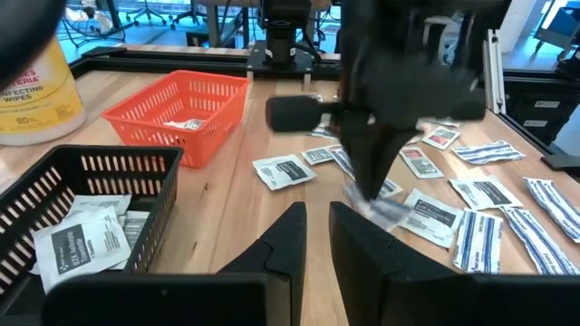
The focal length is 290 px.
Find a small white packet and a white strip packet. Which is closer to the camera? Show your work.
Small white packet: at (283, 172), depth ≈ 32.7 cm
White strip packet: at (476, 258), depth ≈ 24.4 cm
Compare the depths: 24.4 < 32.7
Closer to the camera: white strip packet
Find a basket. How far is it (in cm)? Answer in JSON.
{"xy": [188, 95], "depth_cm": 42.8}
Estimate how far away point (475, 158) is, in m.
0.370
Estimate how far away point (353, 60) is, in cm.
21.2
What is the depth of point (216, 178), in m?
0.316
